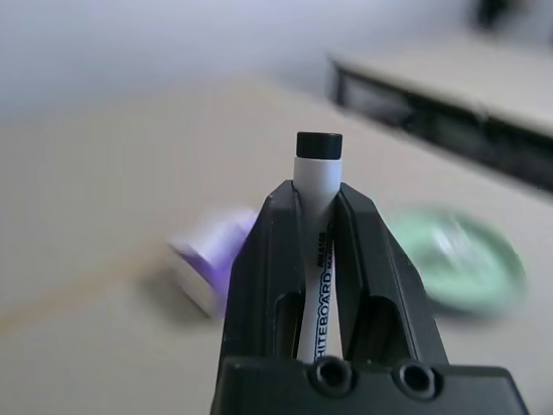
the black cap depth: 11.7 cm
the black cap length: 1.4 cm
